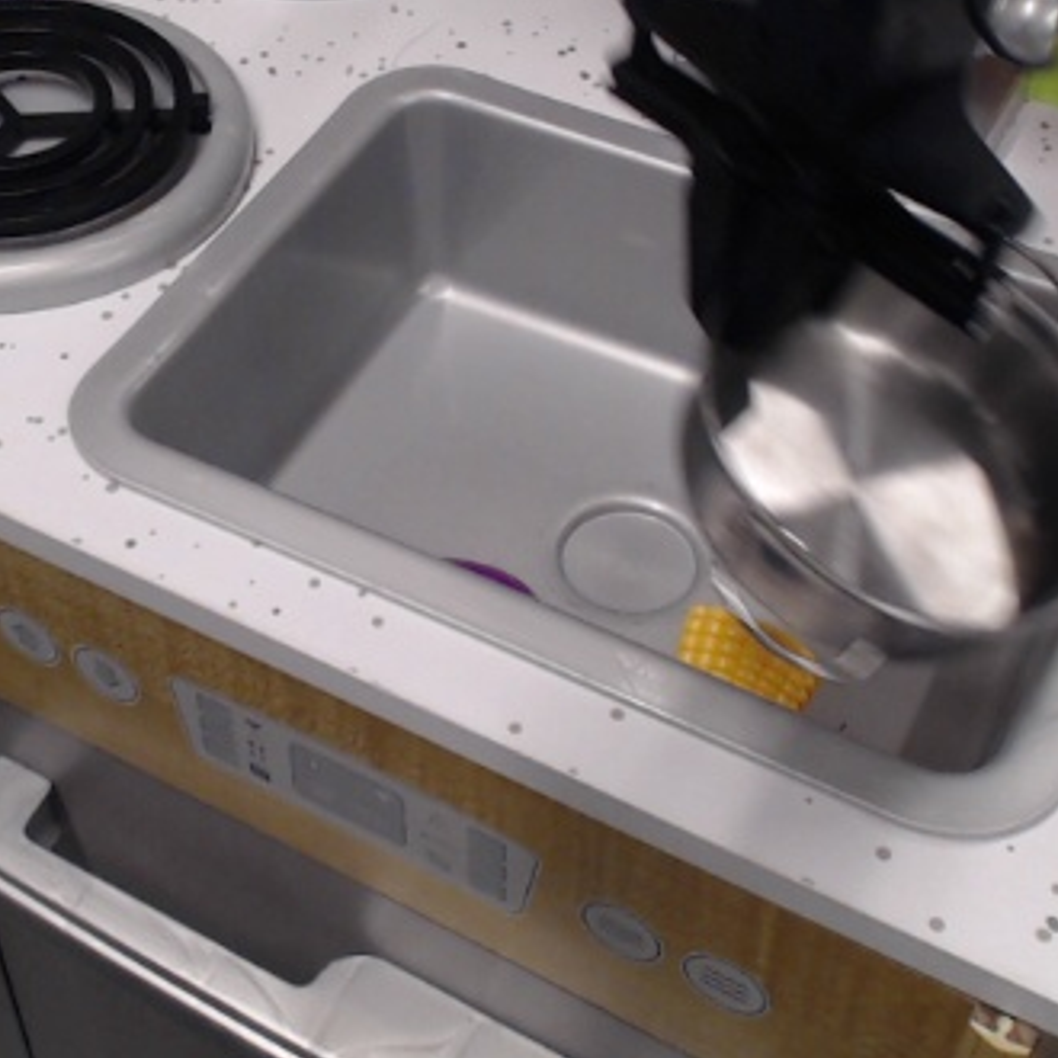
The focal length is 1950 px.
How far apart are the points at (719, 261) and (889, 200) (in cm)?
4.0
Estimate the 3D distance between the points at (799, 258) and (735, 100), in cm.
3.7
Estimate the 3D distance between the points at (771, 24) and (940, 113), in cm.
4.2
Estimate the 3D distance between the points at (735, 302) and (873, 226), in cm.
5.3
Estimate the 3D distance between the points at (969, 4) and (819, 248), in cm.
5.6
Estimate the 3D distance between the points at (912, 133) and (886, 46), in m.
0.025
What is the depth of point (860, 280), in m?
0.427
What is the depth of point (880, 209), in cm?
40.0
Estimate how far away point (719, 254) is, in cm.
42.3
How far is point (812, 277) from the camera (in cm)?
40.3
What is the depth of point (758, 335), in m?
0.426
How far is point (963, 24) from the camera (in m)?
0.389
